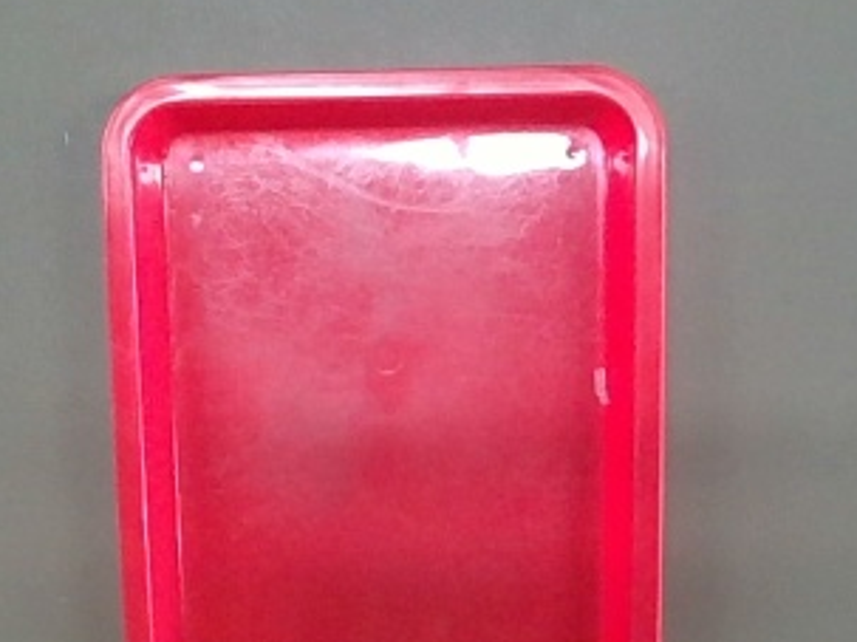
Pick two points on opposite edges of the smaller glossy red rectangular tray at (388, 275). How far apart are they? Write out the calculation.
Physical size ≈ 26.2 cm
Edges: (117, 408), (660, 408)
Apparent size = 660 - 117 = 543 px
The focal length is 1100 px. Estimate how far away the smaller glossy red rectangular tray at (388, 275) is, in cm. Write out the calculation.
Distance = focal length × physical size / apparent size = 1100 × 26.2 / 543 = 53.1 cm
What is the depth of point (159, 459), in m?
0.55
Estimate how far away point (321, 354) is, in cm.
55.3
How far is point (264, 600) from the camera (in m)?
0.57
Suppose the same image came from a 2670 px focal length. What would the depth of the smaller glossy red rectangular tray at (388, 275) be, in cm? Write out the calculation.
Distance = focal length × physical size / apparent size = 2670 × 26.2 / 543 = 128.8 cm
